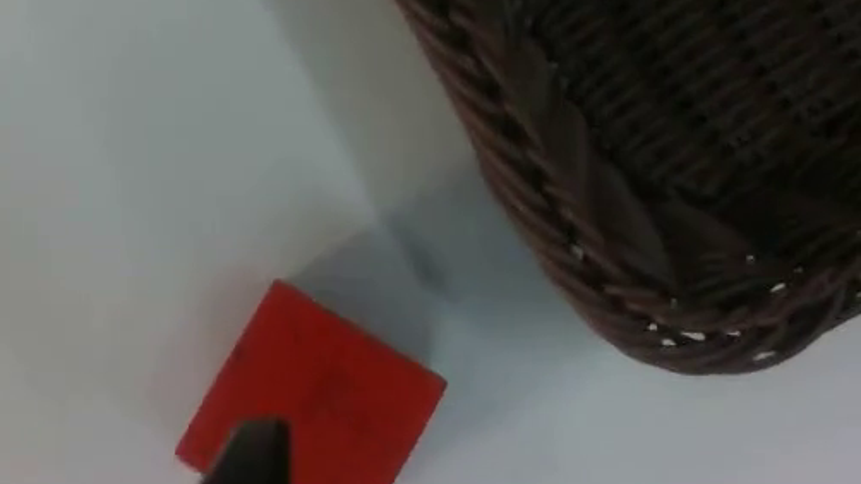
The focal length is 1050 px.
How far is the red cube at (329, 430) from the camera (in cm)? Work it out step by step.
Physical size ≈ 4.8 cm
Opposite edges: (223, 366), (397, 472)
Apparent size = √((397 − 223)² + (472 − 366)²) = 204 px
Depth = focal length × physical size / apparent size = 1050 × 4.8 / 204 = 24.7 cm
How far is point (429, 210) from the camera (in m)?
0.304
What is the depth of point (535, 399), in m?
0.299
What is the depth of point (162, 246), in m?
0.303
